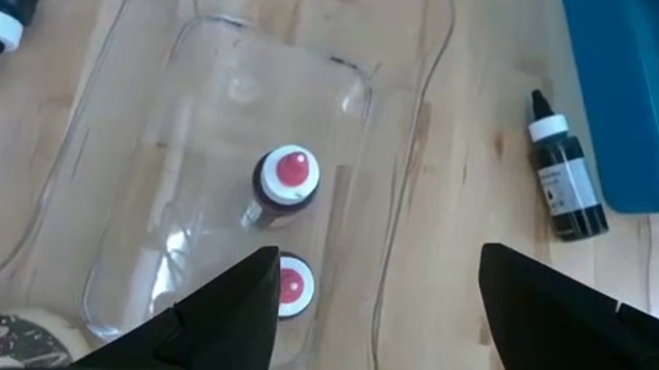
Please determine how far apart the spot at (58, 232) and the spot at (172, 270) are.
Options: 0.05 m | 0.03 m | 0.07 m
0.07 m
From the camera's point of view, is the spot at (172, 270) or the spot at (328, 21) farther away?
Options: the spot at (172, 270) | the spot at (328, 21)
the spot at (328, 21)
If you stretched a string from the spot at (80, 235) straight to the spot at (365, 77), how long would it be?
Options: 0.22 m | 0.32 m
0.22 m
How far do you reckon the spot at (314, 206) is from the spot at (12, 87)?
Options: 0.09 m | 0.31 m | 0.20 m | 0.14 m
0.20 m
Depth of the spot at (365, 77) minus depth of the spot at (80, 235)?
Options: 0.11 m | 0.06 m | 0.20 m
0.06 m
